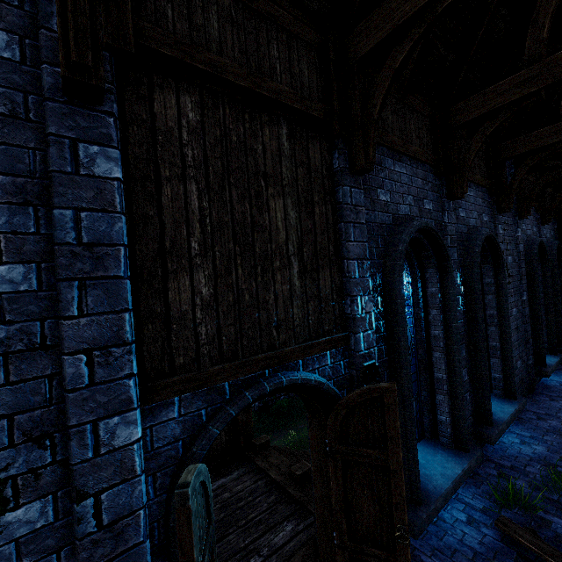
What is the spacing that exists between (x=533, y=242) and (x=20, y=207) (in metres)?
12.3

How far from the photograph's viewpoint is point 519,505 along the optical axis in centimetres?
445

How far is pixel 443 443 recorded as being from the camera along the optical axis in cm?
519

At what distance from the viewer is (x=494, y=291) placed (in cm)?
696

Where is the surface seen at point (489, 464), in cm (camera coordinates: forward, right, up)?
(555, 412, -364)

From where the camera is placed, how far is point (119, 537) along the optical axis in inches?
77.7

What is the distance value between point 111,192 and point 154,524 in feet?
8.61

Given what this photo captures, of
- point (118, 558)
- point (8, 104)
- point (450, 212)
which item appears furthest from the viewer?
point (450, 212)

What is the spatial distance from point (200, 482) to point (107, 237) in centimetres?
203

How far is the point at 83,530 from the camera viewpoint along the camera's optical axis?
1.86 m

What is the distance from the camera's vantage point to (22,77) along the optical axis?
1851mm

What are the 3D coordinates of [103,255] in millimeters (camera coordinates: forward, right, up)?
(2010, -1272, 185)

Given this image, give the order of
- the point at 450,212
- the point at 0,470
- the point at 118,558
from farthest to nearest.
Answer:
1. the point at 450,212
2. the point at 118,558
3. the point at 0,470

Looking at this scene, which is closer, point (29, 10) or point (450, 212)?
point (29, 10)

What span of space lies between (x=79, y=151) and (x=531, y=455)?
876 centimetres

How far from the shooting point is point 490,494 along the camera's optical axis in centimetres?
482

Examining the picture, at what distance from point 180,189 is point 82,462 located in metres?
2.17

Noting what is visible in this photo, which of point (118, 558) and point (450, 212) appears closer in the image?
point (118, 558)

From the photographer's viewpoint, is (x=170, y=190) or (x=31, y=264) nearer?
(x=31, y=264)

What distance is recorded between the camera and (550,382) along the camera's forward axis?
30.0ft

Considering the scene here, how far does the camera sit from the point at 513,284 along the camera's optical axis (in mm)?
8125

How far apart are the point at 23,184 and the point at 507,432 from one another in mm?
9439

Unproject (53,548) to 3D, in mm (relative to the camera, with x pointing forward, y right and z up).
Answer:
(1810, -1467, -1722)
